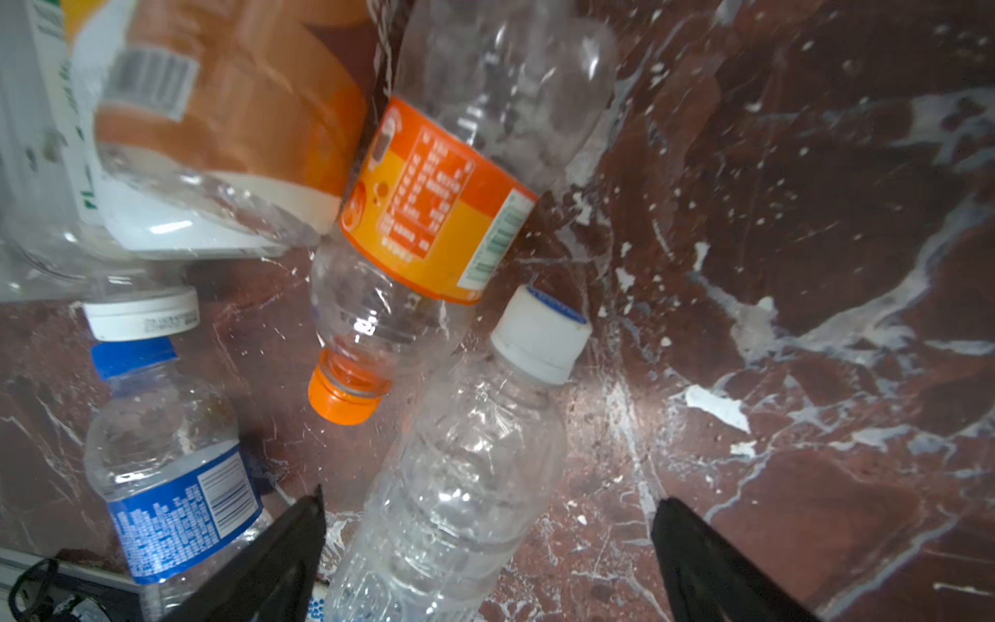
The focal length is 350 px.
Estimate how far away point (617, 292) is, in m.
0.145
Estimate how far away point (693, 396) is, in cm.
14.5
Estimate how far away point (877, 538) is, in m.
0.136
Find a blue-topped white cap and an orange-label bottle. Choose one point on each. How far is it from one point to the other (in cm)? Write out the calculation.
Blue-topped white cap: at (540, 335), depth: about 11.6 cm
Orange-label bottle: at (433, 216), depth: about 10.4 cm
Offset across the image: about 4.8 cm
Depth offset = 11.6 - 10.4 = 1.2 cm
Distance = sqrt(offset across the image^2 + depth offset^2) = sqrt(4.8^2 + 1.2^2) = 4.9 cm
